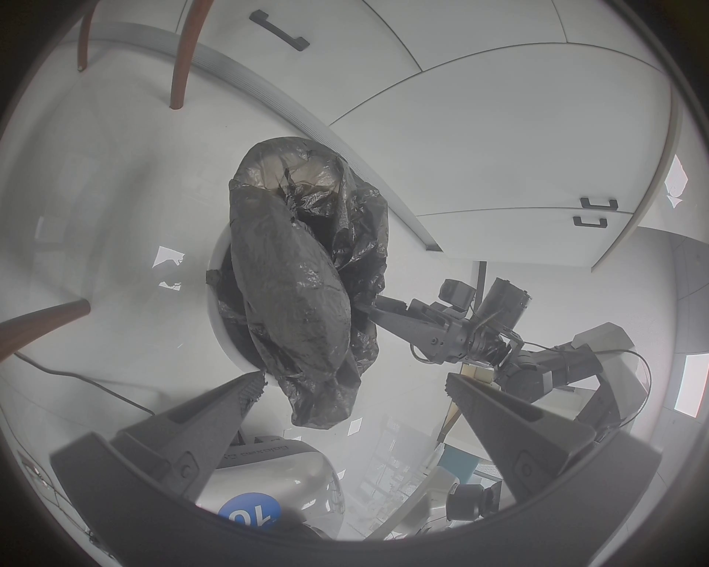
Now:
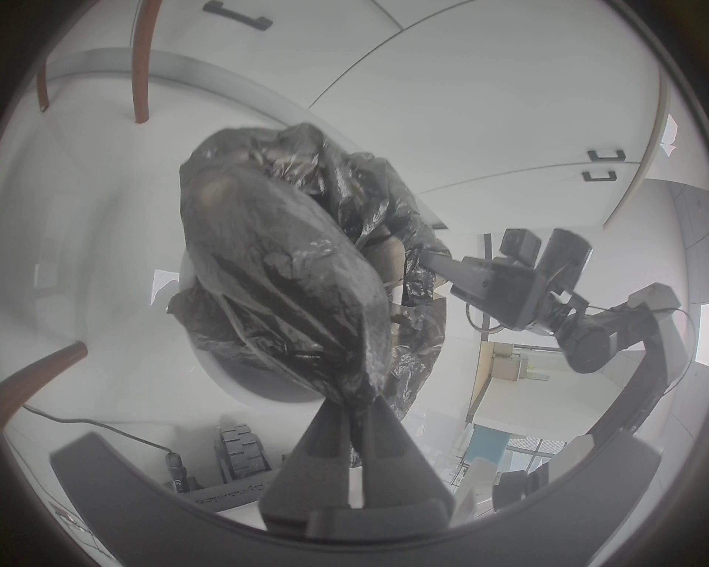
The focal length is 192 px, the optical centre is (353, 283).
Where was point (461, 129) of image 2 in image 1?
[462, 164]
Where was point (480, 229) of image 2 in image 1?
[473, 256]
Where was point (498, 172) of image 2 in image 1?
[492, 207]
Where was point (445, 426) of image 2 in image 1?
[415, 441]
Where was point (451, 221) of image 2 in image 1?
[445, 244]
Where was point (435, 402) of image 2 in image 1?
[408, 416]
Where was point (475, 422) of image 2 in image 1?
[447, 442]
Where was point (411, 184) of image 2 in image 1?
[411, 206]
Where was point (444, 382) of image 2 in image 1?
[419, 398]
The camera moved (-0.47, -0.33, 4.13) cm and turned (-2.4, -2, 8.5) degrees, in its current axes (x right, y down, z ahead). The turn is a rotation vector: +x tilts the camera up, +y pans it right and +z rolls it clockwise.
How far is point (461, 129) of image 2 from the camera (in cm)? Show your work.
Match in image 1: (462, 164)
Lens distortion: too large to triangulate
Depth by eye ≈ 27.3 cm
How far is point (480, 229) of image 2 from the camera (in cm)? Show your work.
Match in image 1: (473, 256)
Lens distortion: too large to triangulate
Depth by eye ≈ 70.3 cm
